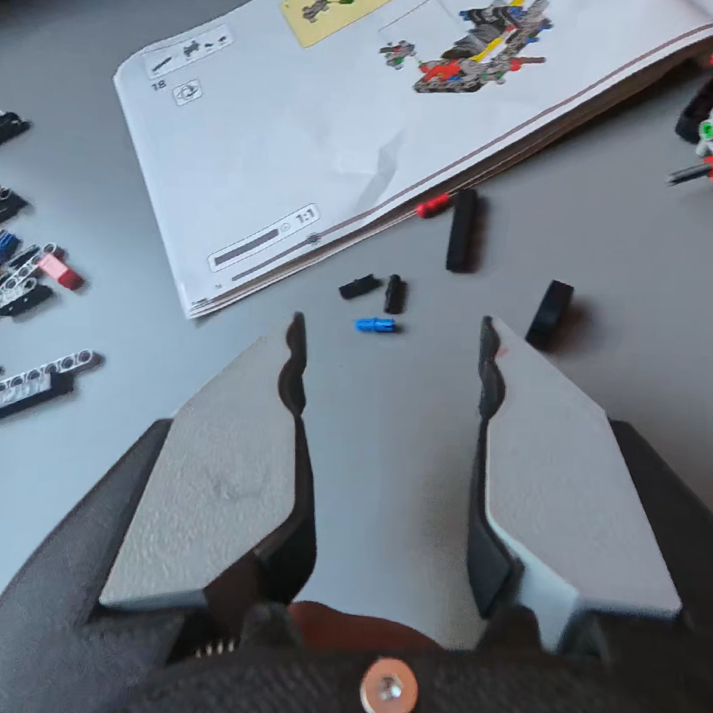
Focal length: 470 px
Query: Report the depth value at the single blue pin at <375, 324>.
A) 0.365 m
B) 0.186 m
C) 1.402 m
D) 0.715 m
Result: B
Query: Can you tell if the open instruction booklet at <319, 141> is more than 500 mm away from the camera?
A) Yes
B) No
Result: B
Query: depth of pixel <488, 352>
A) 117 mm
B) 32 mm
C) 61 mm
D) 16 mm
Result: A
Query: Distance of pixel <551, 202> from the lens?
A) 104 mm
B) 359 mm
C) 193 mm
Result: C
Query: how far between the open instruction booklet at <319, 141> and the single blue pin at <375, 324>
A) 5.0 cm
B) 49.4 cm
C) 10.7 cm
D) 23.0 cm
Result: C
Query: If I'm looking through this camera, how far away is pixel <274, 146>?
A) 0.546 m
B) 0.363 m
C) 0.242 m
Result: C
